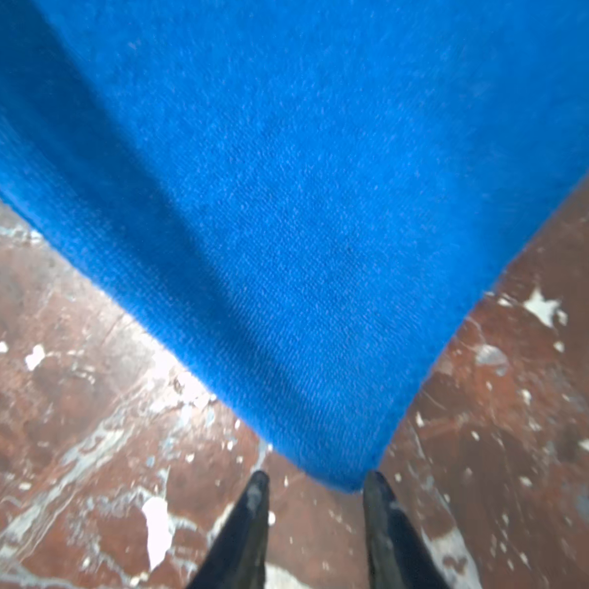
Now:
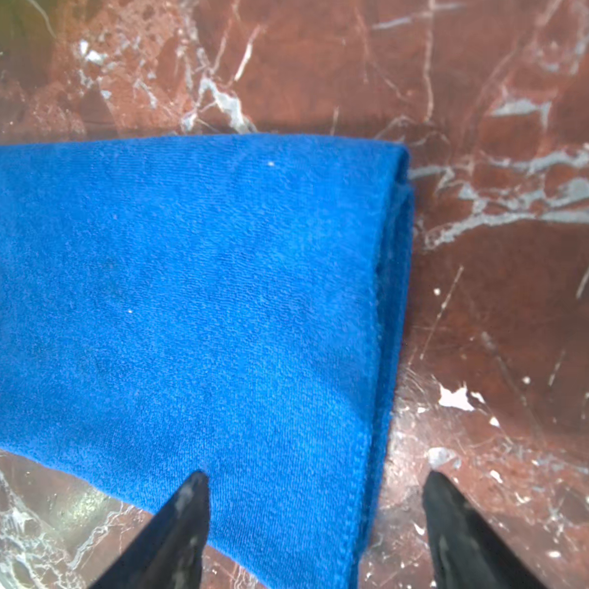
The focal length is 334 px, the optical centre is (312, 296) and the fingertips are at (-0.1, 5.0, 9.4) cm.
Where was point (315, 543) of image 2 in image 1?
[348, 394]
